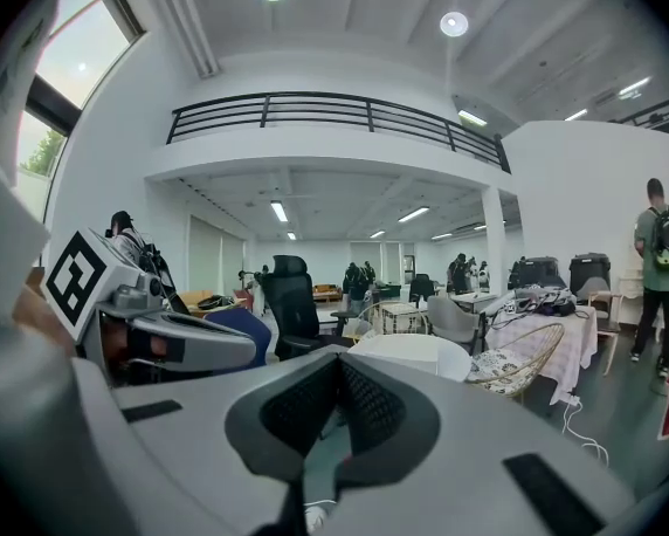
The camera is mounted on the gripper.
viewer distance to the spot at pixel (473, 330) - 110 cm.
the spot at pixel (323, 131) range from camera - 185 cm.
the spot at pixel (404, 363) distance from viewpoint - 50 cm.
the spot at pixel (194, 252) vs the spot at pixel (234, 176) farther - The spot at pixel (194, 252).
the spot at pixel (206, 345) depth estimate - 11 cm.
the spot at pixel (206, 208) camera range - 329 cm.
the spot at pixel (404, 363) distance from the spot at pixel (194, 252) - 413 cm.
